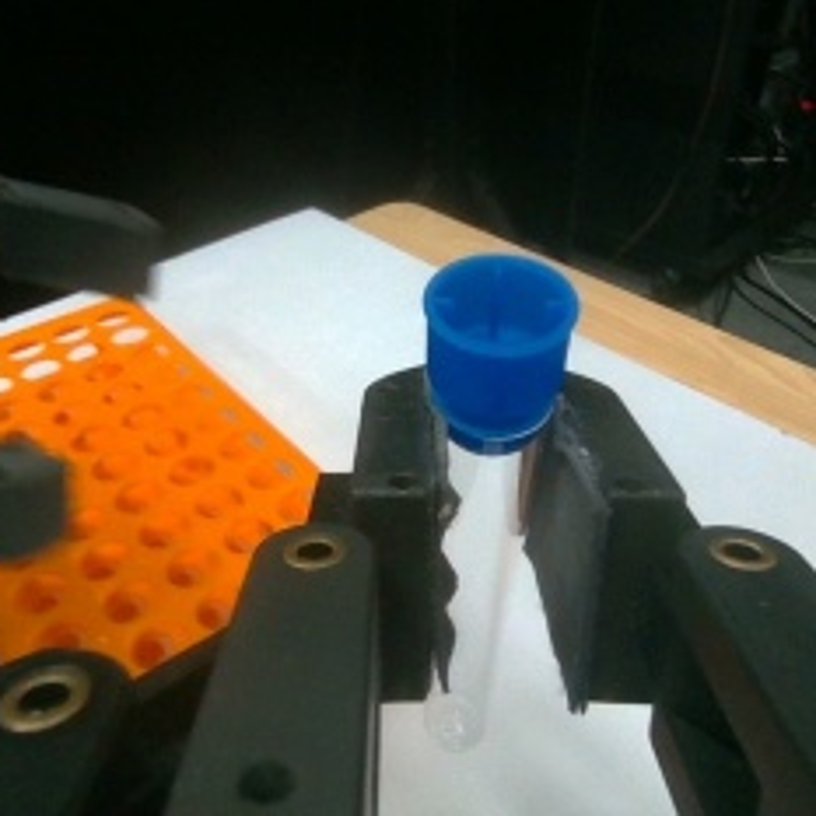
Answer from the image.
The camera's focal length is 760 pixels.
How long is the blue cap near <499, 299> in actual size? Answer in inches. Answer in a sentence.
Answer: It measures roughly 0.8 inches.
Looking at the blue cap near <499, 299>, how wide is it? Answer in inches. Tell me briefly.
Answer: 0.5 inches, roughly.
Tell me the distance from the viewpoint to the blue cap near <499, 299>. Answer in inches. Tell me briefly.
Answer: Roughly 3.1 inches.
